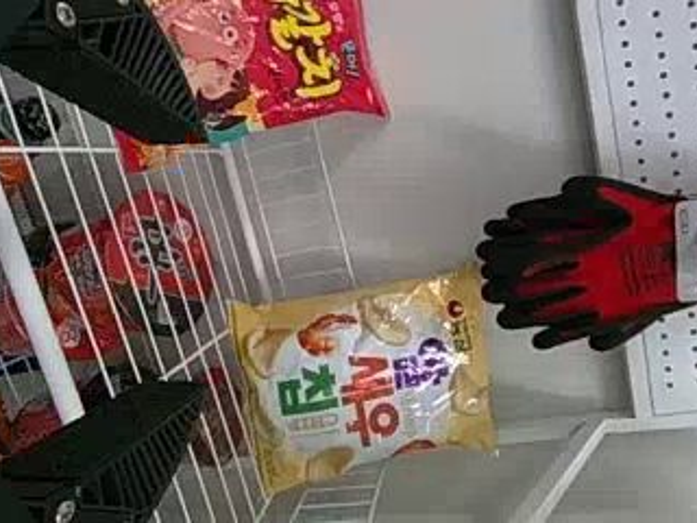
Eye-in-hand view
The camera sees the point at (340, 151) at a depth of 0.464 m.
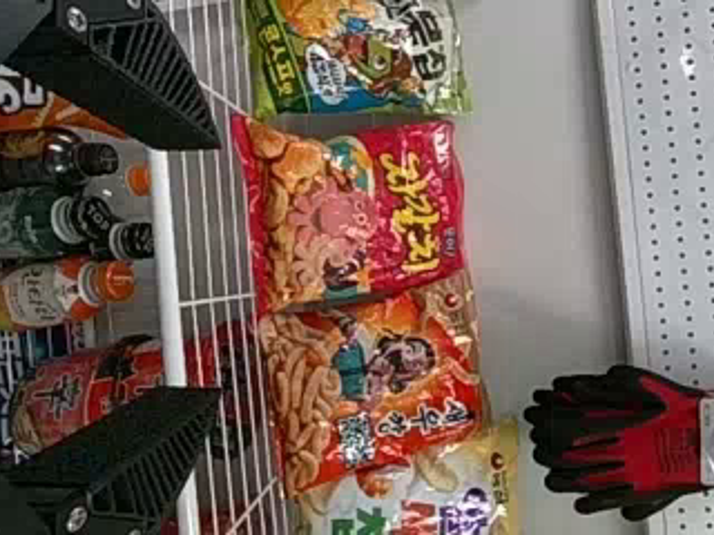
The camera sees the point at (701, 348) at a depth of 0.462 m.
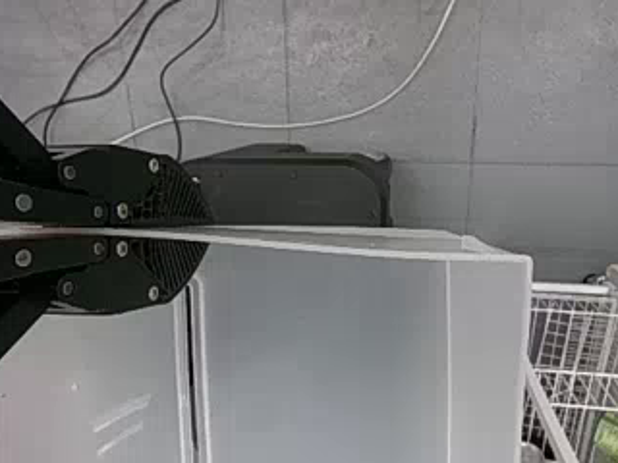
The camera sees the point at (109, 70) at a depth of 1.026 m.
